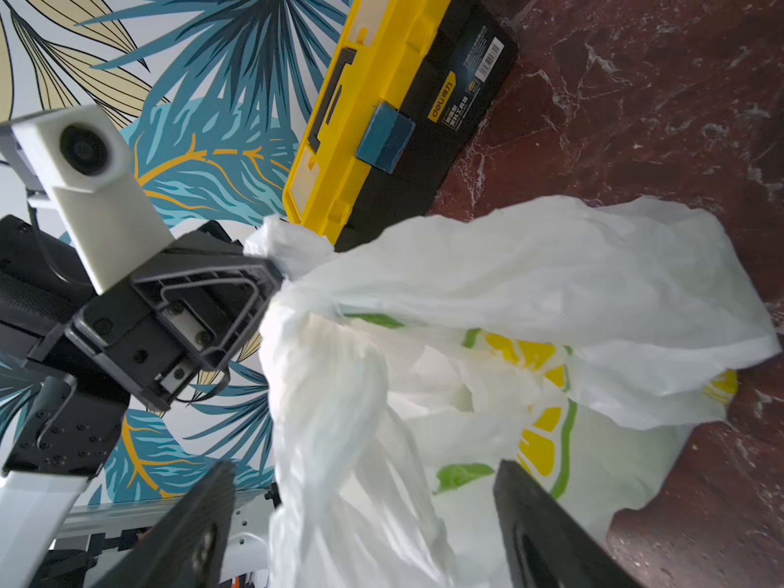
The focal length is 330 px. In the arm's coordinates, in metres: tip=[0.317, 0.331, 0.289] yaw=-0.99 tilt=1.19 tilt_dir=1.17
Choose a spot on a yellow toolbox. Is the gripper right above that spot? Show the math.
Yellow toolbox: at (424, 56)
Where the gripper would land: (667, 462)
Gap right in the image ≈ -0.070 m
Gap up in the image ≈ 0.383 m
Image right, in the arm's axes = (cos(yaw), sin(yaw)) = (cos(-0.99), sin(-0.99)) = (0.549, -0.836)
Image up, in the arm's axes = (-sin(yaw), cos(yaw)) = (0.836, 0.549)
Move = gap right · image right + gap up · image up = -0.070 · (0.549, -0.836) + 0.383 · (0.836, 0.549) = (0.282, 0.269) m
New position = tip + move = (0.317, 0.331) + (0.282, 0.269) = (0.599, 0.600) m
Distance to move = √(0.282² + 0.269²) = 0.390 m
Lined up (within 0.02 m)? 0.390 ≥ 0.02, so no
